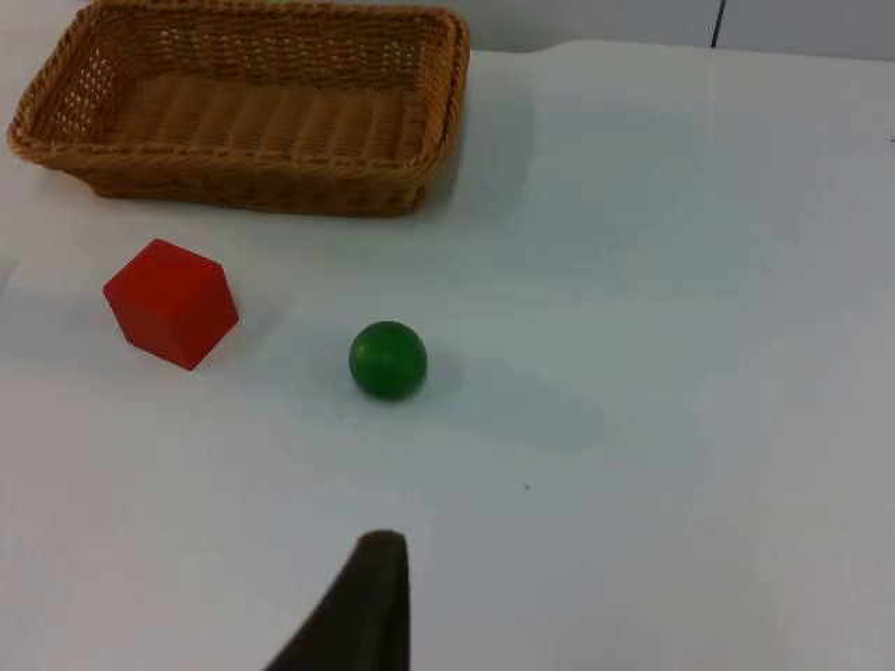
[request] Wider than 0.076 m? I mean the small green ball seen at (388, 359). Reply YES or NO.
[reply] NO
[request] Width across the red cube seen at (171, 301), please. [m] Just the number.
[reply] 0.067
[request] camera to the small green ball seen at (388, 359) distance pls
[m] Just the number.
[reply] 0.462
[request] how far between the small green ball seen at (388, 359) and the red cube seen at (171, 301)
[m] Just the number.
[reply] 0.124
